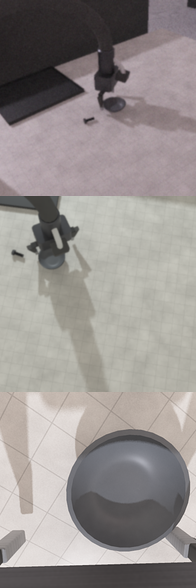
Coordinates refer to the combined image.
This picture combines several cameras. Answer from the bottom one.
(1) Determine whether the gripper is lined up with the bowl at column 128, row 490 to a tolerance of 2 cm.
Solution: no
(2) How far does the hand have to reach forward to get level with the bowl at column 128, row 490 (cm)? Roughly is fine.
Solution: approx. 1 cm
